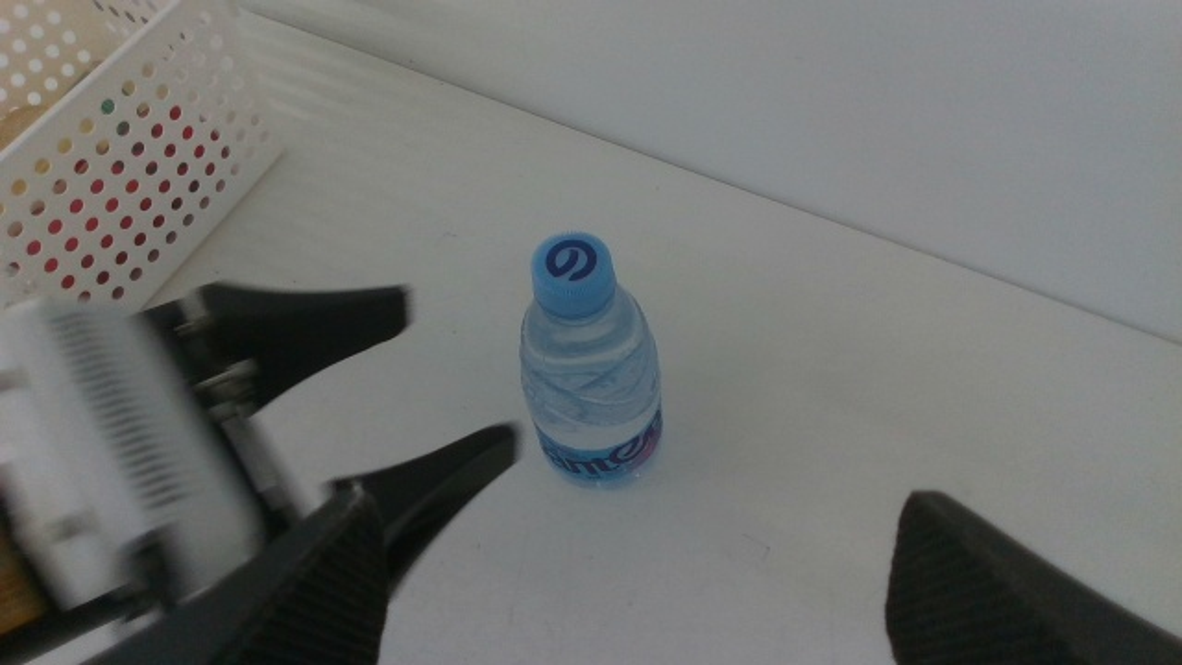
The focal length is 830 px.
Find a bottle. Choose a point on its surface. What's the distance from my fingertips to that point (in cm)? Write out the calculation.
Where the fingertips would meet: pixel (631, 561), depth ≈ 11.9 cm
Bottle: pixel (588, 348), depth ≈ 33.4 cm
Ahead = object depth - fingertip depth = 33.4 - 11.9 = 21.5 cm
Right of the fingertips ≈ -0.4 cm
Down from the fingertips ≈ -2.7 cm
Total distance = sqrt(ahead^2 + right^2 + down^2) = sqrt(21.5^2 + (-0.4)^2 + (-2.7)^2) = 21.7 cm
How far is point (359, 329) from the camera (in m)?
0.31
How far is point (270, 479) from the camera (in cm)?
23.1
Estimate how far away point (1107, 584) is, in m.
0.40
